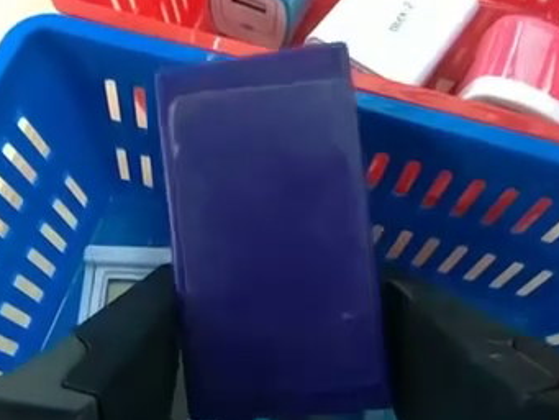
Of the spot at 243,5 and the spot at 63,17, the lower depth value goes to the spot at 63,17.
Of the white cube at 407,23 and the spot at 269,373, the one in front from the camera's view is the spot at 269,373.
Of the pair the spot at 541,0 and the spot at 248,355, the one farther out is the spot at 541,0.
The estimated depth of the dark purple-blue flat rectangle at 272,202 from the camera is 89 millimeters.
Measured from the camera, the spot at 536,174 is 111 millimeters away.
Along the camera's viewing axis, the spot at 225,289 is 89 millimeters out.
